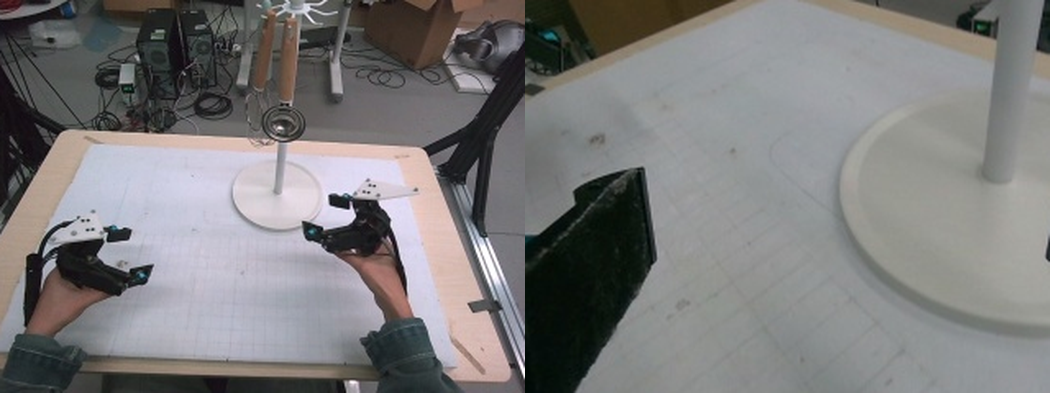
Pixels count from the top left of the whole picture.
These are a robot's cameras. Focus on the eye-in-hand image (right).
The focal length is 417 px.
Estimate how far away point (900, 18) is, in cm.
54.7
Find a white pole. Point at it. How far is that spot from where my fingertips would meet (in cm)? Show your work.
Where the fingertips would meet: at (838, 189), depth: about 11.2 cm
White pole: at (1016, 60), depth: about 21.0 cm
Forward = object depth - fingertip depth = 21.0 - 11.2 = 9.8 cm
Right of the fingertips: about 9.8 cm
Down from the fingertips: about -6.0 cm
Distance = sqrt(forward^2 + right^2 + down^2) = sqrt(9.8^2 + 9.8^2 + (-6.0)^2) = 15.1 cm
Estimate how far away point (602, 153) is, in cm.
39.3
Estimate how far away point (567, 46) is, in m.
1.992
